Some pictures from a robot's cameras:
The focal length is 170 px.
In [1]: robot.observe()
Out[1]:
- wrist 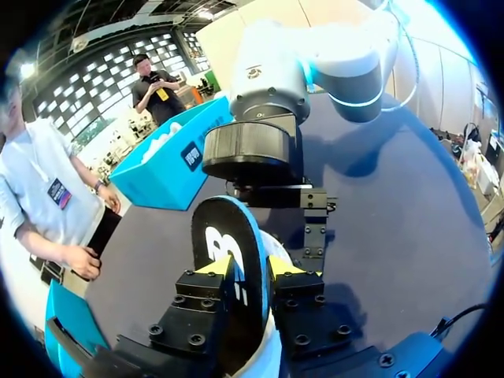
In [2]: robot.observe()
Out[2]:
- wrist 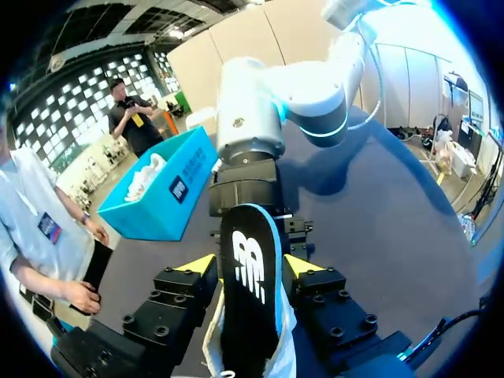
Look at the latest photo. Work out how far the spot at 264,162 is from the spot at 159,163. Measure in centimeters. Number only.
49.6
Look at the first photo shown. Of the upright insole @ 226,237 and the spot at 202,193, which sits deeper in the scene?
spot at 202,193
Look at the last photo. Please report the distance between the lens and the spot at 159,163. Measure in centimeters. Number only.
53.6
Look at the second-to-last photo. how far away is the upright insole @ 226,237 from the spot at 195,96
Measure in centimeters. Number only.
371.0
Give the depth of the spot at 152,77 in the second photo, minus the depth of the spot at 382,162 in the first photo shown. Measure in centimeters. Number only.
493.8
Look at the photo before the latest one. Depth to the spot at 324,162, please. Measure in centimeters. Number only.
30.2
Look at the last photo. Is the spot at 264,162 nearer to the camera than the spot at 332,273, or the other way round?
spot at 332,273
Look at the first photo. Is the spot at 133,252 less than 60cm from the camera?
Yes
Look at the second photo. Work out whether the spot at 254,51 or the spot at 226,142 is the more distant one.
spot at 254,51
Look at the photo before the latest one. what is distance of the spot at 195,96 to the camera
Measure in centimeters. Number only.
295.6
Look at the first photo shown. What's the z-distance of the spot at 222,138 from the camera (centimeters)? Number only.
10.0
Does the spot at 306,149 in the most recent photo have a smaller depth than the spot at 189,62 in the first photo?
Yes
